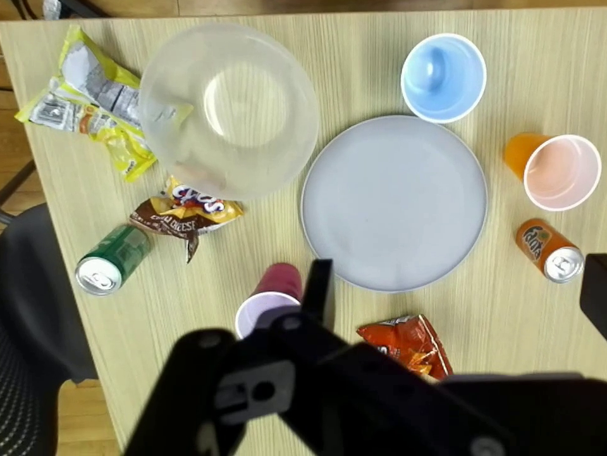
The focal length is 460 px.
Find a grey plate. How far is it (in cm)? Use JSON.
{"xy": [394, 187], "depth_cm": 65.3}
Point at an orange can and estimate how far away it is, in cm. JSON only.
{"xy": [552, 252], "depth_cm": 59.7}
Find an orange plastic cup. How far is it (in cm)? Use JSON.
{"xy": [554, 162], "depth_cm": 61.0}
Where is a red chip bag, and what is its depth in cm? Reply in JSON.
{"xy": [403, 336], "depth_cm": 72.3}
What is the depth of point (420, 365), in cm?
72.9
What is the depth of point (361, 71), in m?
0.597
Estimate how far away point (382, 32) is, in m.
0.582
